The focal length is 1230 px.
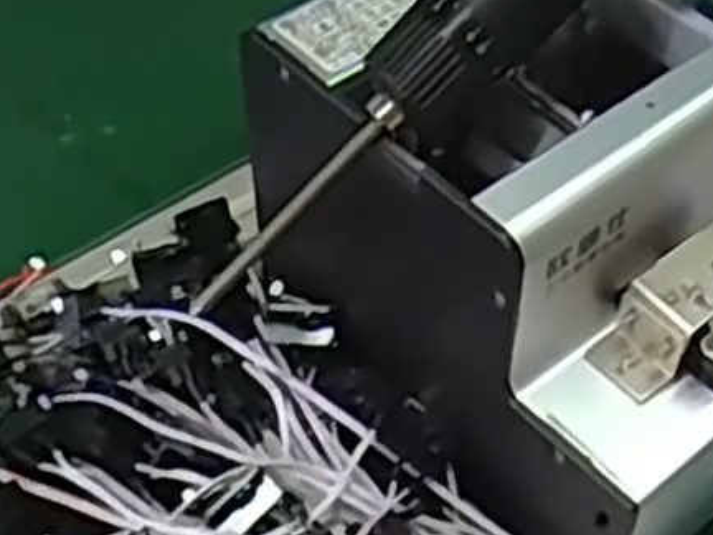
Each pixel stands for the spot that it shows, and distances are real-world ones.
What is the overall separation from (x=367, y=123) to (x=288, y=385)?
0.109 metres

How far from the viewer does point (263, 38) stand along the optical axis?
0.387 metres

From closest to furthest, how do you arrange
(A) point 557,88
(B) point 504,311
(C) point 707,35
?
(B) point 504,311, (C) point 707,35, (A) point 557,88

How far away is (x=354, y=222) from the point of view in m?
0.410

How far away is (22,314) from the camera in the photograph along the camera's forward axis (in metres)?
0.483

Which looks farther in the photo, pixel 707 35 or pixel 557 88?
pixel 557 88

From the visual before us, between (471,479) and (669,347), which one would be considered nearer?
(669,347)

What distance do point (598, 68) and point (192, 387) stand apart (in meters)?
0.180

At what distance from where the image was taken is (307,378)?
42.7 centimetres

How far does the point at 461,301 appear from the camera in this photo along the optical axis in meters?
0.372

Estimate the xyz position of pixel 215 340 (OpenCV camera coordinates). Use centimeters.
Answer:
(-4.8, 2.5, 42.8)

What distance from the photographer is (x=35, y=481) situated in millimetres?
400

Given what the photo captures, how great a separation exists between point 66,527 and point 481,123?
18.7 centimetres

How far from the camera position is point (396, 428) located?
16.28 inches

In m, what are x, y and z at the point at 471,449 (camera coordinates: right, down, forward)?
(0.039, 0.062, 0.413)

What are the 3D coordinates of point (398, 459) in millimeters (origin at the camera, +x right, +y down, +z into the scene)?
(14, 65, 412)

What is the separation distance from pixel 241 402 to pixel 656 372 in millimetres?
140

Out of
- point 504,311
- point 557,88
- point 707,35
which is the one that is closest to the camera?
point 504,311

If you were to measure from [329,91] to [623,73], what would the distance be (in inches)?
4.62

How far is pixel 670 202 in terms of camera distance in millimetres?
394

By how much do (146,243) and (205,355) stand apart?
10.1 centimetres

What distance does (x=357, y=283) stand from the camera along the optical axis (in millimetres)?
425

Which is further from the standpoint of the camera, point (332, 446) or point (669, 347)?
point (332, 446)
